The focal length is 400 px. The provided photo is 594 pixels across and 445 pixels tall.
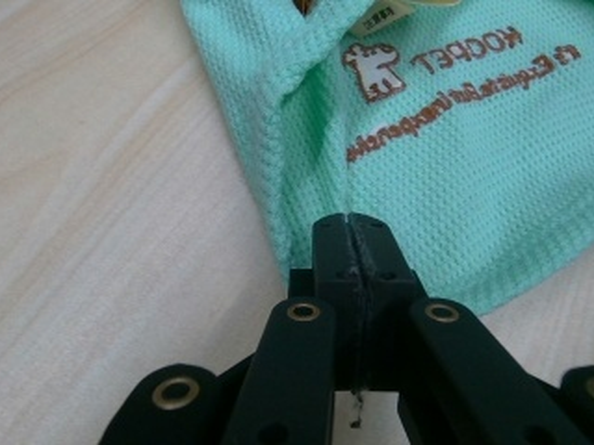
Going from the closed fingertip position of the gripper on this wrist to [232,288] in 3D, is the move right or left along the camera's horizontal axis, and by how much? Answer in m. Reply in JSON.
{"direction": "left", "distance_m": 0.031}

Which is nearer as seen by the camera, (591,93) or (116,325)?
(116,325)

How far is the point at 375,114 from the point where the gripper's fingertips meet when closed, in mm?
38

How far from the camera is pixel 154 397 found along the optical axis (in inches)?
2.23

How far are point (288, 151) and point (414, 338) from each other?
0.059 meters

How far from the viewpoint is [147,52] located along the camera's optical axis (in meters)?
0.134

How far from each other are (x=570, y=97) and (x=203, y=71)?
11.7 centimetres

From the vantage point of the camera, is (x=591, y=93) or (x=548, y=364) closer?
(x=548, y=364)

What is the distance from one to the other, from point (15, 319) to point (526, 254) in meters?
0.127

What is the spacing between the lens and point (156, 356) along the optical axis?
0.331 feet

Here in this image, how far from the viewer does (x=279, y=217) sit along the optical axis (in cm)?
9.7

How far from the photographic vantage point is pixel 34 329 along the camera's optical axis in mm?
102

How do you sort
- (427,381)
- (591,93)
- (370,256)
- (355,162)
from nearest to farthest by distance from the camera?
(427,381), (370,256), (355,162), (591,93)

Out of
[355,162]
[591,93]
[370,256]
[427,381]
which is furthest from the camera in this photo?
[591,93]

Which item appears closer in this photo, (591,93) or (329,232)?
(329,232)

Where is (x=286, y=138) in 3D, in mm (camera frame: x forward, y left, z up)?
(109, 3, 23)

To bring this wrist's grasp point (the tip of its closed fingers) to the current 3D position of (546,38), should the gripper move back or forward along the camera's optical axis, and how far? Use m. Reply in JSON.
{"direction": "forward", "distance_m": 0.025}

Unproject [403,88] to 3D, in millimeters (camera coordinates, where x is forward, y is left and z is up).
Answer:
(119, -32, 40)

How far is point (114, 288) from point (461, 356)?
86 mm

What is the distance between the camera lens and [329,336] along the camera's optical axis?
6.4cm

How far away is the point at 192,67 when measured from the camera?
0.420ft

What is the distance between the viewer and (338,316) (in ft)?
0.251

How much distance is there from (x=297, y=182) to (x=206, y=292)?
37 mm

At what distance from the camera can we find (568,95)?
12.6 cm

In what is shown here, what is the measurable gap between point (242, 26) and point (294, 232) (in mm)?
65

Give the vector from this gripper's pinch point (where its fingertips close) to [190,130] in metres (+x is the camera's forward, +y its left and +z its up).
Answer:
(0.012, 0.047, 0.035)

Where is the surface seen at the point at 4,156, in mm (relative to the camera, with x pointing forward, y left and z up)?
(118, 85, 19)
